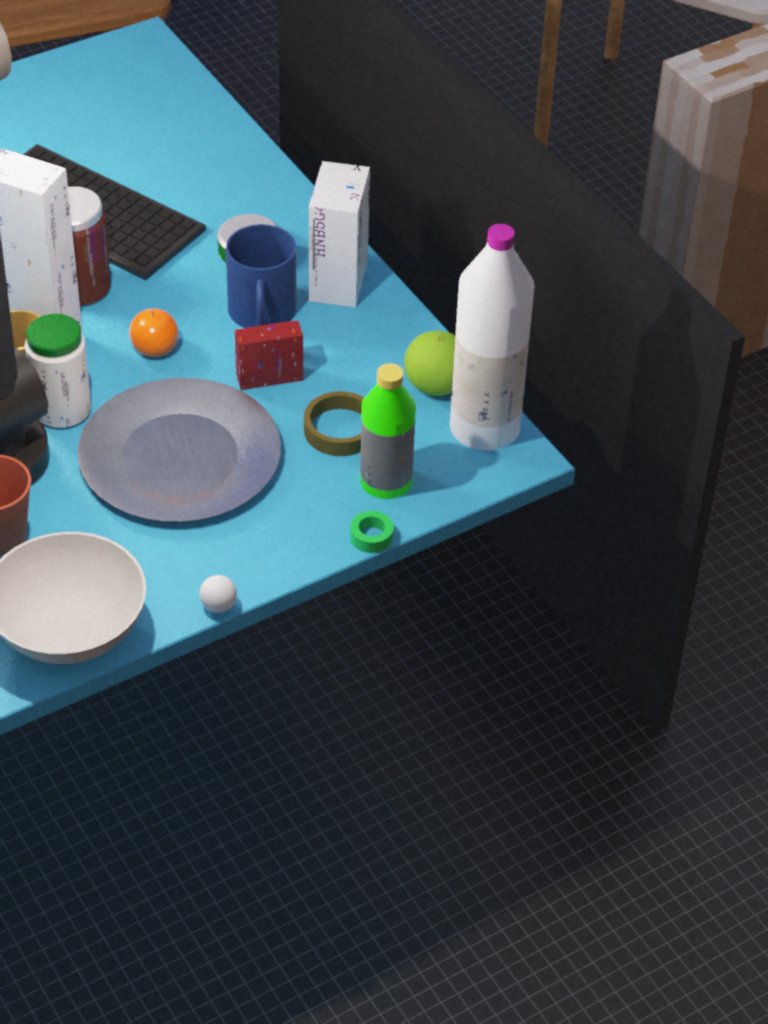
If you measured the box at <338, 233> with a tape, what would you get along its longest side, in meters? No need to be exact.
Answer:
0.2
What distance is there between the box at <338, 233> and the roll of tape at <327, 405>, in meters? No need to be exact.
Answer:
0.2
